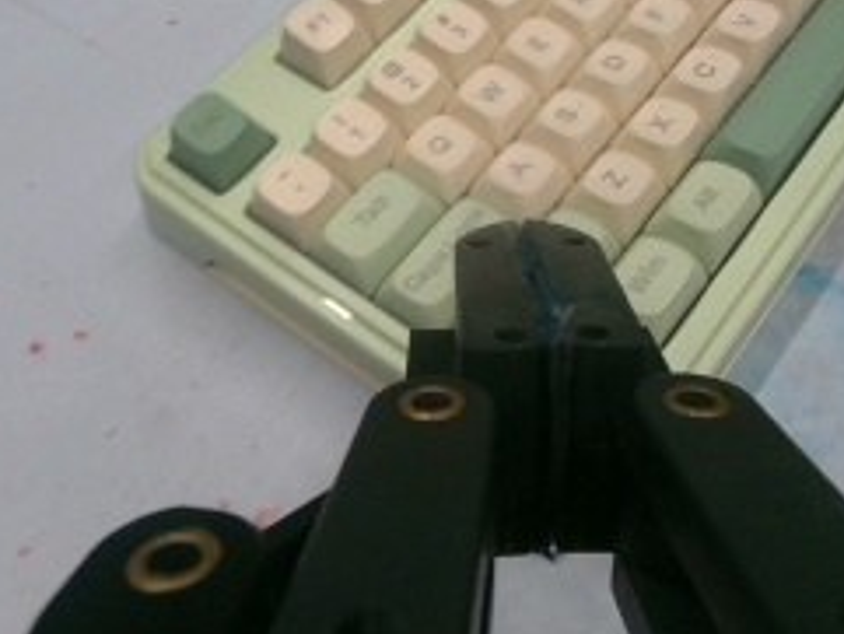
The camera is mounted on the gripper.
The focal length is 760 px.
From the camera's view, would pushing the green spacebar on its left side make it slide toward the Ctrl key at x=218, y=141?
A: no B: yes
A
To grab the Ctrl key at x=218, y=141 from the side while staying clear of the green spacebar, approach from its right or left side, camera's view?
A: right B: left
B
